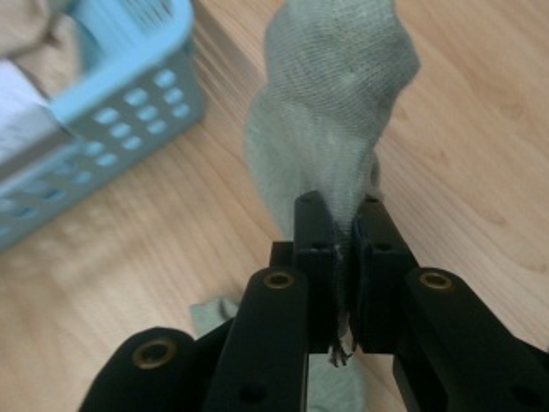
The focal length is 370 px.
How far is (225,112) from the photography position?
22.5 cm

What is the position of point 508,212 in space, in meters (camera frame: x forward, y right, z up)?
(0.207, 0.136, -0.003)

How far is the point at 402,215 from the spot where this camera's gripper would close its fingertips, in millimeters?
111

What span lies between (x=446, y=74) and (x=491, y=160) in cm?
6.2

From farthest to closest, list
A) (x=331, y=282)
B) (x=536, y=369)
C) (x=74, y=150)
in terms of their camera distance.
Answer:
1. (x=74, y=150)
2. (x=331, y=282)
3. (x=536, y=369)

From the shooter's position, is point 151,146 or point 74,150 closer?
point 74,150

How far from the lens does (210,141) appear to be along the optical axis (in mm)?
220

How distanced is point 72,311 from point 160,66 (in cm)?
13.1

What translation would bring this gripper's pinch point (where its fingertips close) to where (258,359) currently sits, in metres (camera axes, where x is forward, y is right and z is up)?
(-0.058, -0.018, -0.016)

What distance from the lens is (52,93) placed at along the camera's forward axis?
0.217m

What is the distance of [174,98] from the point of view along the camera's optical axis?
18.4 centimetres

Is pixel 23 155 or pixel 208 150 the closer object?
pixel 23 155

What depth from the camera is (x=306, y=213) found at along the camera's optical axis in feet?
0.305

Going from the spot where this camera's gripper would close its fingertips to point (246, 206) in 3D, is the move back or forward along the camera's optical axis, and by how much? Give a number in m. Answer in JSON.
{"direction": "forward", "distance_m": 0.098}

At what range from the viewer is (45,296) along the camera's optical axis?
0.199 meters

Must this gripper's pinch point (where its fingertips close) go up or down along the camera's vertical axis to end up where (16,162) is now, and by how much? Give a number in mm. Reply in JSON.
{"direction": "up", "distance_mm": 22}

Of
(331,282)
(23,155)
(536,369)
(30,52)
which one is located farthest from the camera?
(30,52)

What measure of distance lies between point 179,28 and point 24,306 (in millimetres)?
159

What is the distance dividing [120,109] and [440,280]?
5.87 inches

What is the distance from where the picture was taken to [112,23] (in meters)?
0.238

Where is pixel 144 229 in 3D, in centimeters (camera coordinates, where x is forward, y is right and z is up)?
(20.7, -7.0, -1.3)

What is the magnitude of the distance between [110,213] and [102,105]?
2.83 inches

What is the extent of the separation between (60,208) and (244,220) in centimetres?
9.7

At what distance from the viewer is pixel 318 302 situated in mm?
78

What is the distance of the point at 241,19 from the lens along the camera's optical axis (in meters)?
0.242

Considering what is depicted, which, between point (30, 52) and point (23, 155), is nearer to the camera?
point (23, 155)

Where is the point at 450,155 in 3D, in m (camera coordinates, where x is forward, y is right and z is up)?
(0.216, 0.105, 0.030)
